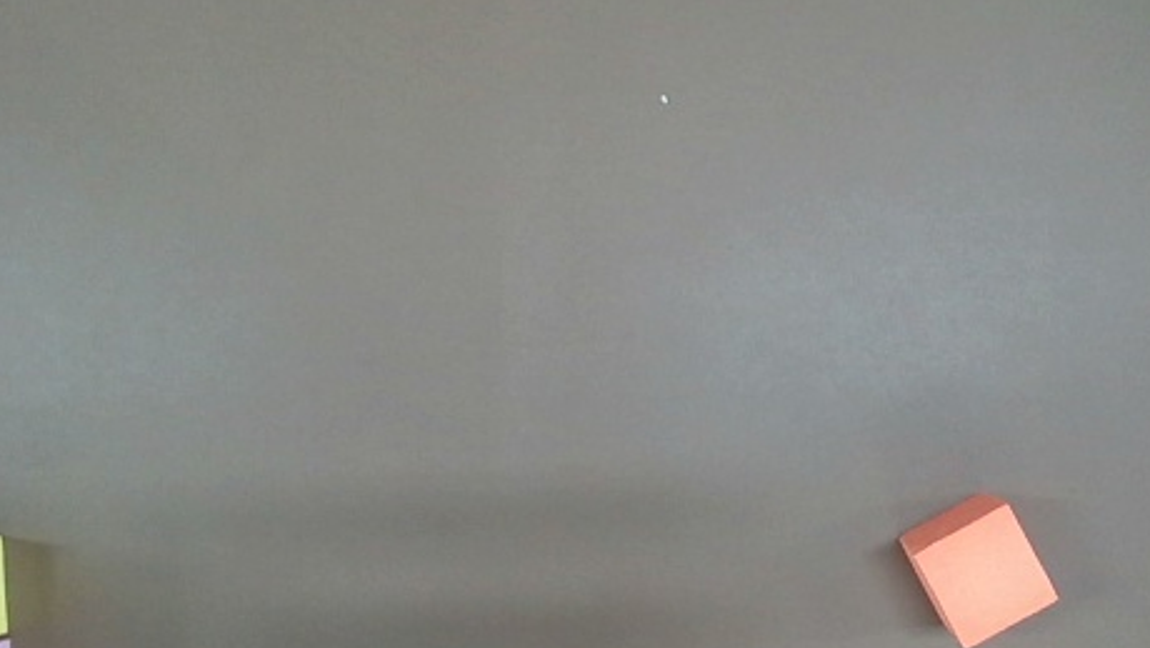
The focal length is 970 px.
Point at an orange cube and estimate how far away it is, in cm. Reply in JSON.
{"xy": [981, 571], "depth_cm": 53.9}
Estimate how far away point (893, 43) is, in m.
0.581
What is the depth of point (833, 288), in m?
0.589
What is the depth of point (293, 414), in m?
0.599
